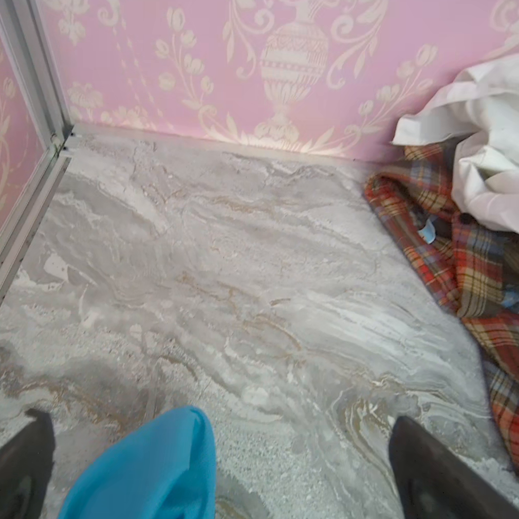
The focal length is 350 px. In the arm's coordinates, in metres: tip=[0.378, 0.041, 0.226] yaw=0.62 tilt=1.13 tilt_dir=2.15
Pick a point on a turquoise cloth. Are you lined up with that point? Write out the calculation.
Turquoise cloth: pixel (141, 499)
Spot straight below the gripper: (195, 487)
Gap right in the picture ≈ -0.030 m
Gap up in the picture ≈ -0.007 m
Picture right, in the arm's axes = (cos(yaw), sin(yaw)) = (cos(0.62), sin(0.62)) = (0.814, 0.581)
Picture up, in the arm's axes = (-sin(yaw), cos(yaw)) = (-0.581, 0.814)
Move = gap right × picture right + gap up × picture up = -0.030 × (0.814, 0.581) + (-0.007) × (-0.581, 0.814) = (-0.020, -0.023) m
Target = tip + move = (0.378, 0.041) + (-0.020, -0.023) = (0.358, 0.018) m
Distance to move = √((-0.020)² + (-0.023)²) = 0.030 m
Lined up (within 0.02 m)? 0.030 ≥ 0.02, so no
